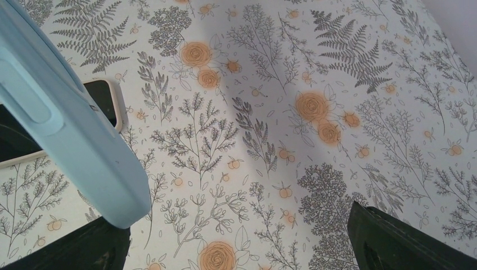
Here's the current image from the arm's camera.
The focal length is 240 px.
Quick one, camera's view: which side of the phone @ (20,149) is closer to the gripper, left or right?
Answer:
right
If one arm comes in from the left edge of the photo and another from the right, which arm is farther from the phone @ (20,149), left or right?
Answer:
right
